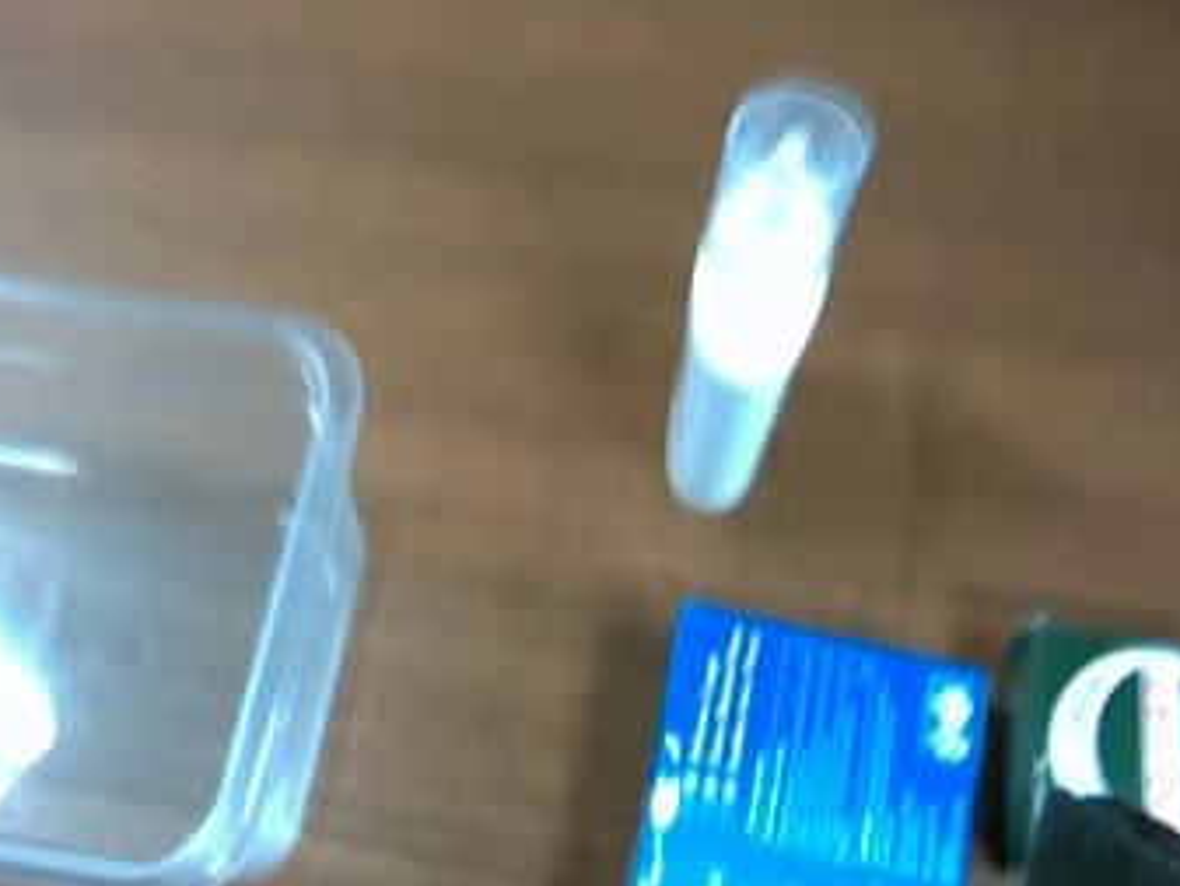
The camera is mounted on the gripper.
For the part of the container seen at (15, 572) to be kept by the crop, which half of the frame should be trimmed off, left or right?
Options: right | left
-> right
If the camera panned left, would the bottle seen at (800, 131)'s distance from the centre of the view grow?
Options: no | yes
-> yes
